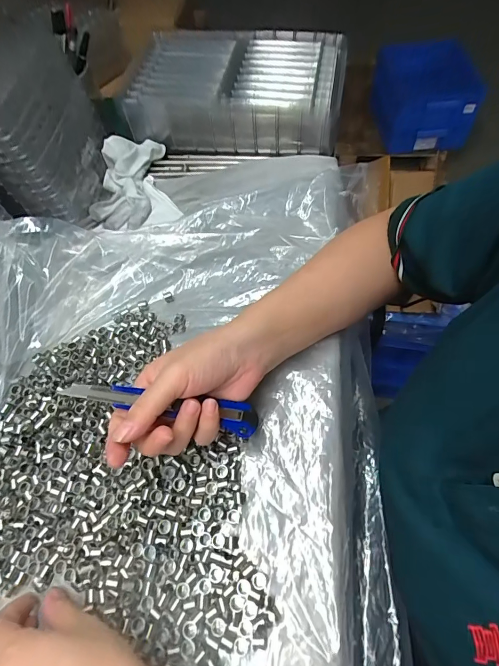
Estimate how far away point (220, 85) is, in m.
0.513
